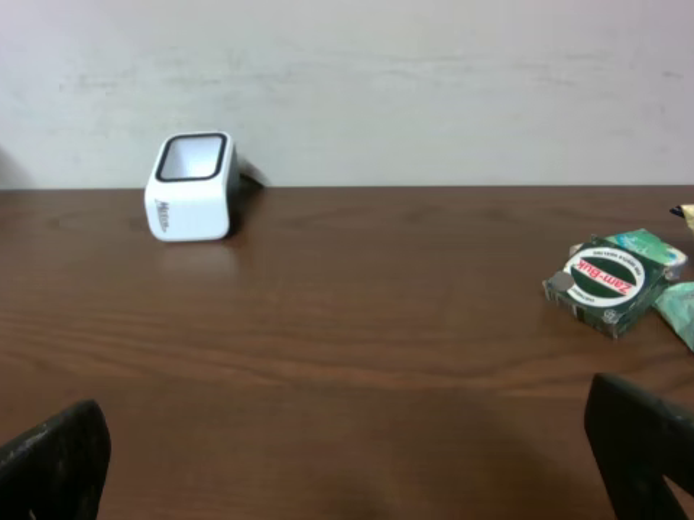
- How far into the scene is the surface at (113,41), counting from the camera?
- It's 21.1 in away.
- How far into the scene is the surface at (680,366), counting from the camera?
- It's 12.8 in away.
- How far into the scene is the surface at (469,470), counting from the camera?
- It's 10.5 in away.
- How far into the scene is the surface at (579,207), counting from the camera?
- It's 20.7 in away.
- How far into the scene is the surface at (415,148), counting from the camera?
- It's 22.2 in away.
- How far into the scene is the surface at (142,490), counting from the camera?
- It's 10.3 in away.
